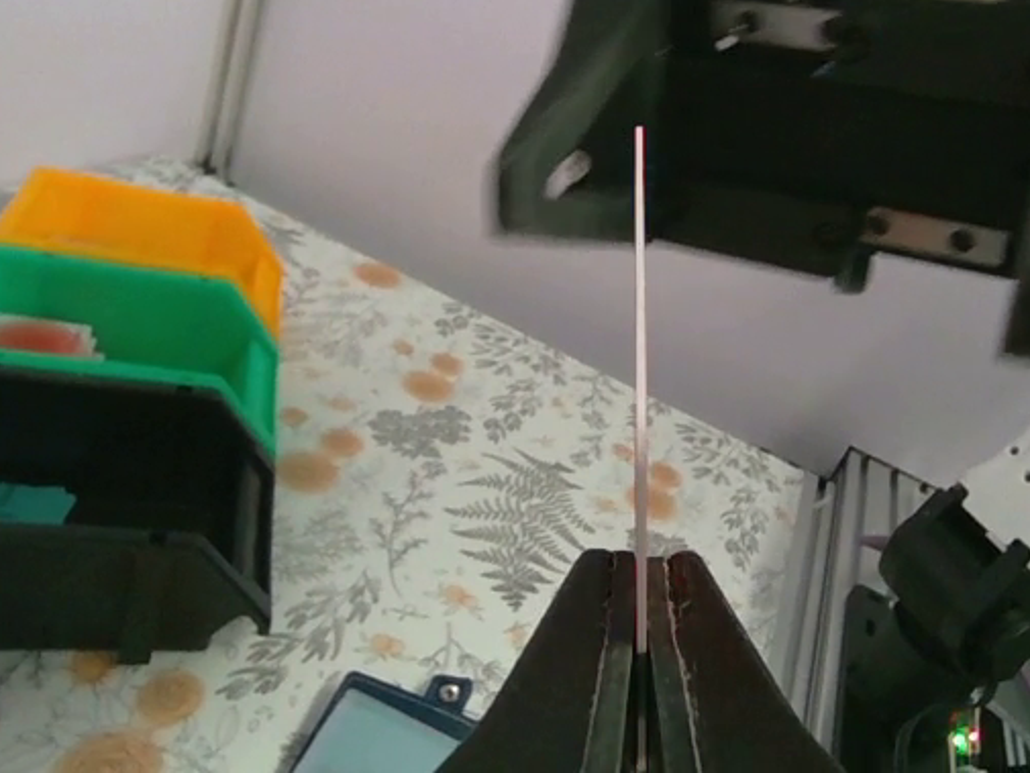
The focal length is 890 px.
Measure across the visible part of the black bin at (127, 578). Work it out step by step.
Real size: about 13.4 cm
Edges: (31, 370), (31, 649)
Size in the image = 649 - 370 = 279 px
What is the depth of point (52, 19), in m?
0.69
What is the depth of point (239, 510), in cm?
46.2
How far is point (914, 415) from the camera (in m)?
0.82
